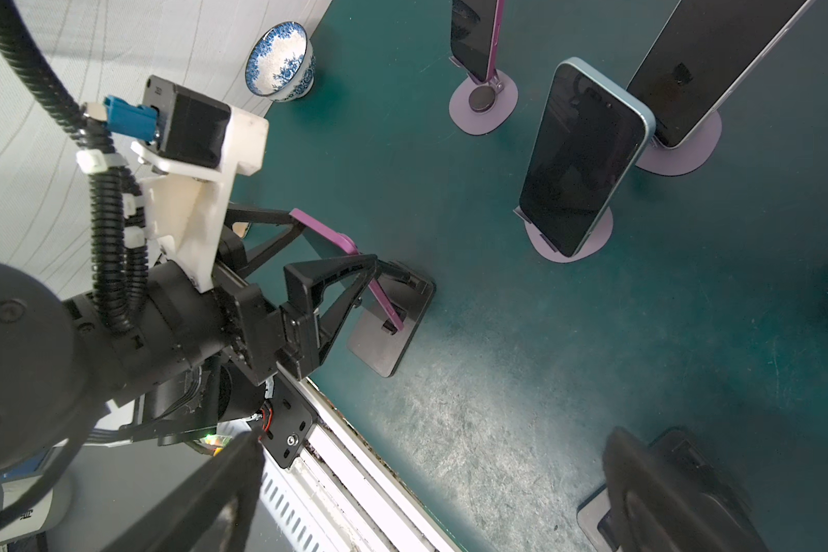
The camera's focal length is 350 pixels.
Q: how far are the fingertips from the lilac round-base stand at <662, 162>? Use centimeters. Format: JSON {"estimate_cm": 36.8}
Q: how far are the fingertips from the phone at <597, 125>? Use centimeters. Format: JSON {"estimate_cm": 20.6}
